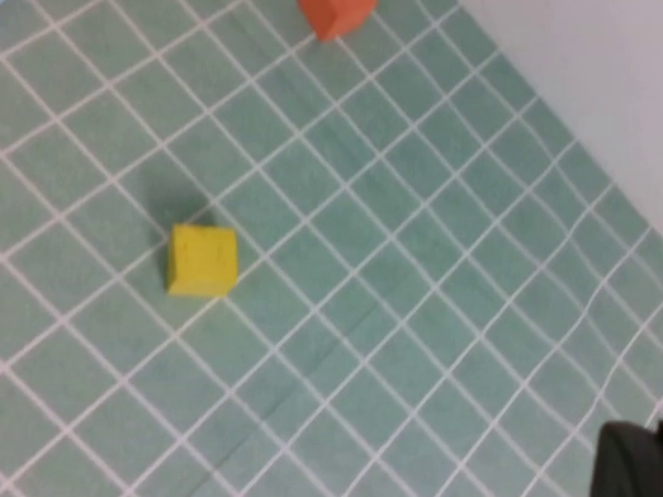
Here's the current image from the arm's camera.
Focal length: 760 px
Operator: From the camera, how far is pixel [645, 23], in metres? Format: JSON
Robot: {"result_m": 0.542}
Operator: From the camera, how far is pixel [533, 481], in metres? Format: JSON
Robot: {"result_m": 0.540}
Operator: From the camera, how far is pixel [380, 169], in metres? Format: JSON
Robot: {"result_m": 0.566}
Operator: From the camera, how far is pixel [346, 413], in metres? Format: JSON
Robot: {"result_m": 0.501}
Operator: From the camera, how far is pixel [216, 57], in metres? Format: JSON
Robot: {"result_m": 0.540}
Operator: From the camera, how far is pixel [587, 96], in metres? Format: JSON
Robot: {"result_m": 0.616}
